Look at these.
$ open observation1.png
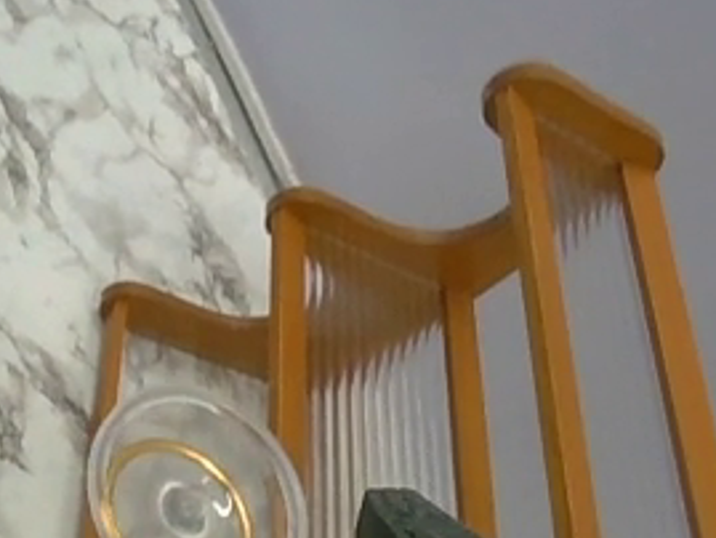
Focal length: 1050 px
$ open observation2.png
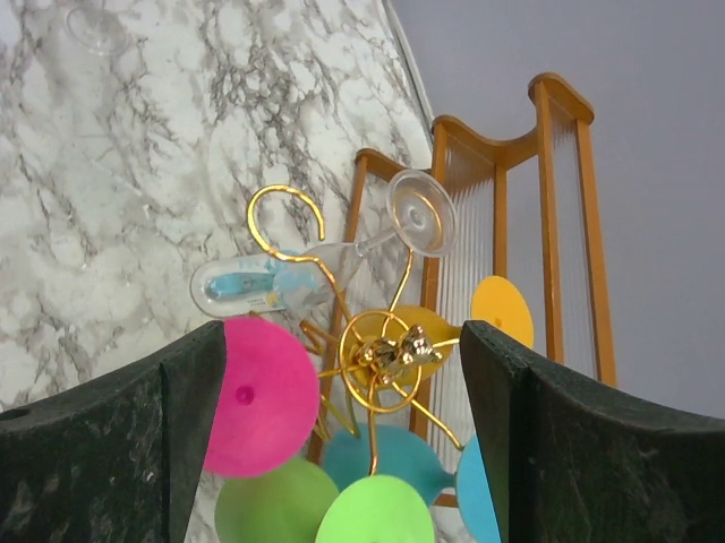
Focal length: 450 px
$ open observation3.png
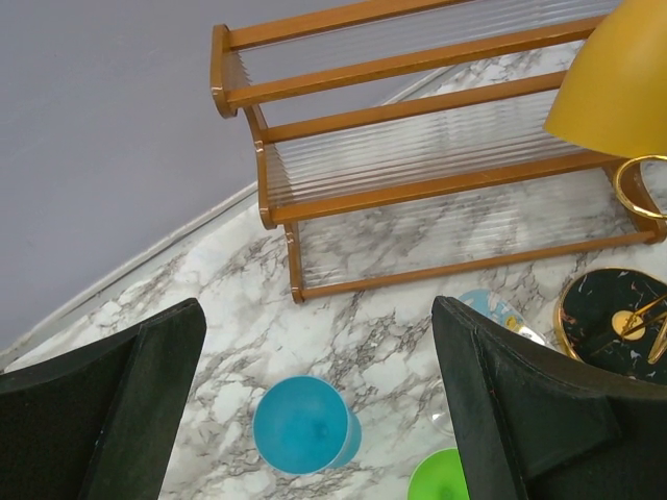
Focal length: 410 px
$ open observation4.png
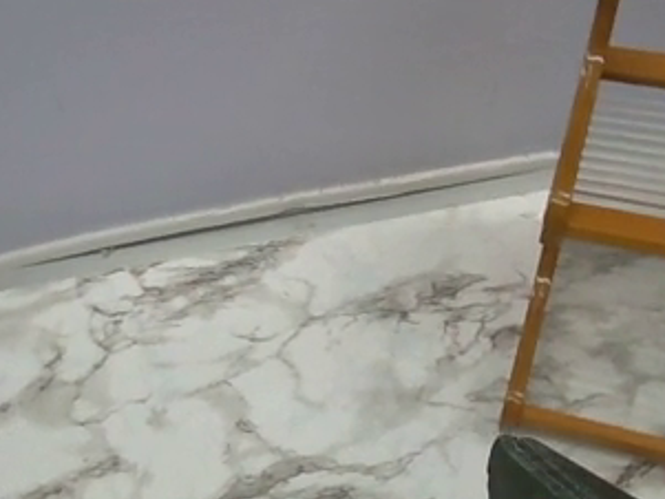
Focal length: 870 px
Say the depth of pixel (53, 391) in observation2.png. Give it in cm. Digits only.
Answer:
41.7
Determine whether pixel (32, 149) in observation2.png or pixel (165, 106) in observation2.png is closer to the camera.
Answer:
pixel (32, 149) in observation2.png
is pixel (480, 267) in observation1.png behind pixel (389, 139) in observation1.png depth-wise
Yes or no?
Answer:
no
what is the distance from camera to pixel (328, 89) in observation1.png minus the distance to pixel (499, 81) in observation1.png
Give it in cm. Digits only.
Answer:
32.3
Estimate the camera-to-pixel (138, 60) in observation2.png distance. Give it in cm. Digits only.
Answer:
56.1
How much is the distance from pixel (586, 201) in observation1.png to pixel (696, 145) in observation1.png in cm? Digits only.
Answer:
13.1
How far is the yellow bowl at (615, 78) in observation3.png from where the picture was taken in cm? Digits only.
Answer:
26.0
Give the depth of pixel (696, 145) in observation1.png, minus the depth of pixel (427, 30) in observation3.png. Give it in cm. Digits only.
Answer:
28.8
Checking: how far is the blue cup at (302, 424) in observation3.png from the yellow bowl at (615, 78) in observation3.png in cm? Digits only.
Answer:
38.1
